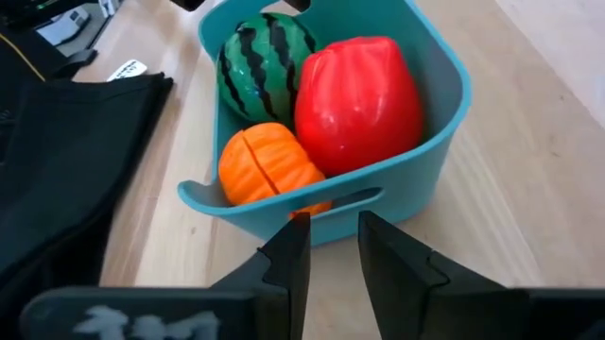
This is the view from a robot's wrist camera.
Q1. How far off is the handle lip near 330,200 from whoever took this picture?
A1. 0.104 m

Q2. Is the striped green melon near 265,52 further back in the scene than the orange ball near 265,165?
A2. yes

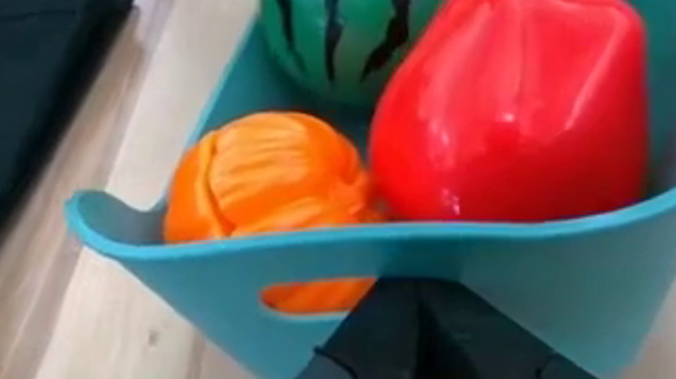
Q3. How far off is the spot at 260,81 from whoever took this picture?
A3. 0.184 m

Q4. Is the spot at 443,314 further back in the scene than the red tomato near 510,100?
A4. no

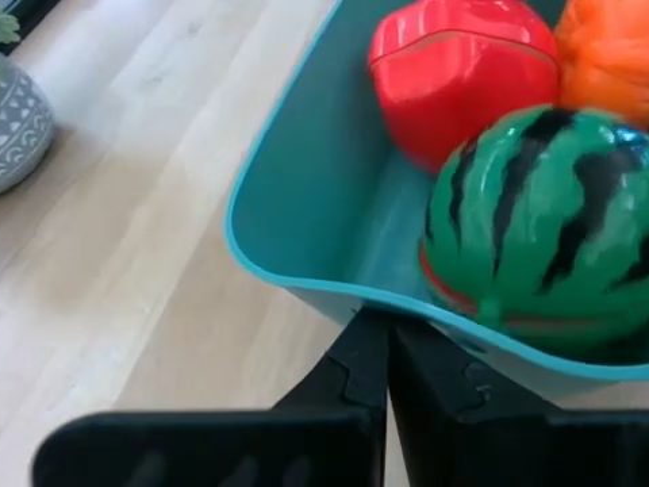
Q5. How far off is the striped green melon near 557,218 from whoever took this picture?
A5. 0.088 m

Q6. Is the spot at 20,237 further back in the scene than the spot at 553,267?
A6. yes

